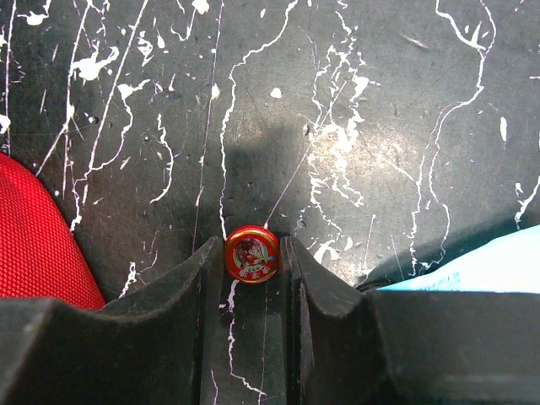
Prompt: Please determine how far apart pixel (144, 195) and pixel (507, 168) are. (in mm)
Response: 166 millimetres.

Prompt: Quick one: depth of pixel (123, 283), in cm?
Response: 15.8 centimetres.

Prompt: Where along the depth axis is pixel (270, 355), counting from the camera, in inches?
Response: 6.4 inches.

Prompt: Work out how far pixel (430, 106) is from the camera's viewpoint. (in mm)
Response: 145 millimetres.

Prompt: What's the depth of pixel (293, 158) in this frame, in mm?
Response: 149 millimetres.

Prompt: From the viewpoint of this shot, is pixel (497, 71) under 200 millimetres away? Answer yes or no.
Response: Yes.

